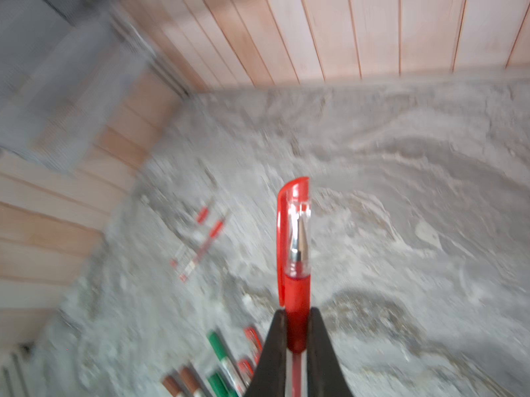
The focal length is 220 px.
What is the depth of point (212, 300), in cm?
34.7
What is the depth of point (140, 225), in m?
0.501
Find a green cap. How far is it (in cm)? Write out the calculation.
Position in the image: (214, 339)
Edge pixels: (210, 332), (223, 358)
Apparent span = √((223 − 210)² + (358 − 332)²) = 29 px
Physical span ≈ 3.9 cm
Distance from the camera = focal length × physical span ÷ apparent span = 220 × 3.9 ÷ 29 = 29.6 cm
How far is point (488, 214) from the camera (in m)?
0.241
